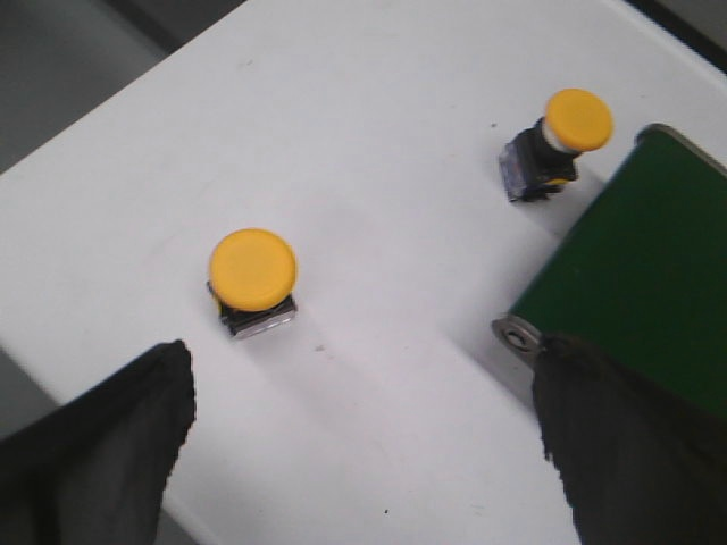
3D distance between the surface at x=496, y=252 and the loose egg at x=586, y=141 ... not in the image
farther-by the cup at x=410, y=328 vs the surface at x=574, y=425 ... no cup in this image
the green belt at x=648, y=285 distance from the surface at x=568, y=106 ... 10.4cm
